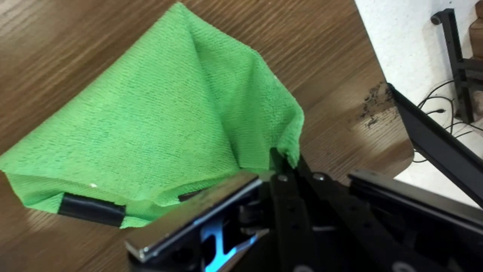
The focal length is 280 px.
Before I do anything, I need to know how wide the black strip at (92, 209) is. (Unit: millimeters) 20 millimeters
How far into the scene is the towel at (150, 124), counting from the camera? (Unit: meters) 0.211 meters
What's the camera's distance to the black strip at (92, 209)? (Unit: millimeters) 227 millimeters
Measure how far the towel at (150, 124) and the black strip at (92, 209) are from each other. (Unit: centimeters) 8.8 centimeters
